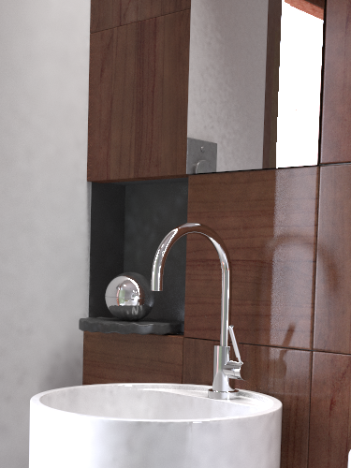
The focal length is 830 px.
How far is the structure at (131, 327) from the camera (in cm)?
174.1
